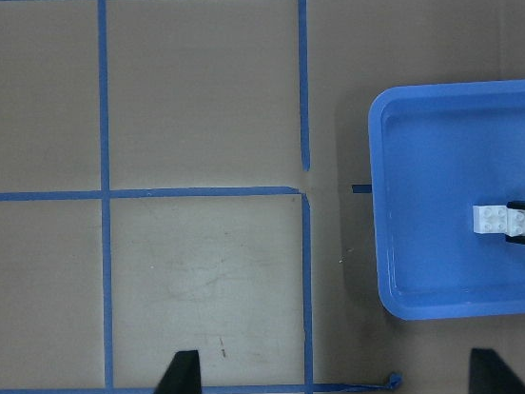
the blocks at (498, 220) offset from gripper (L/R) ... right by 213 mm
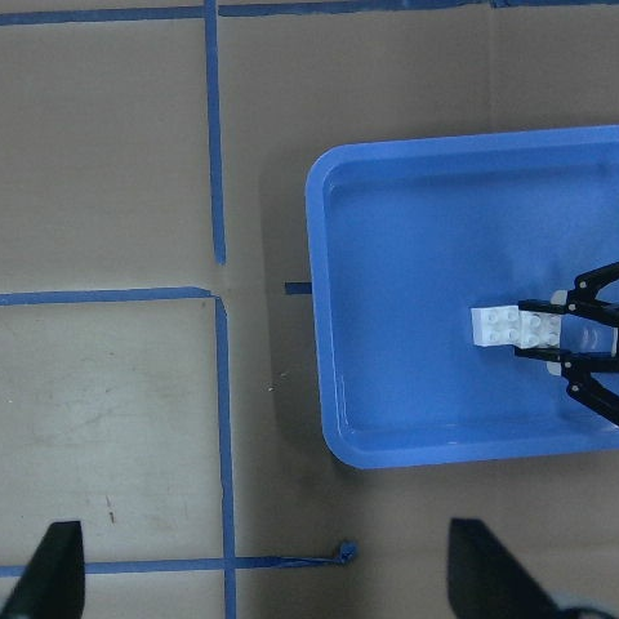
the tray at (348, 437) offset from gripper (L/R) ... right by 90 mm
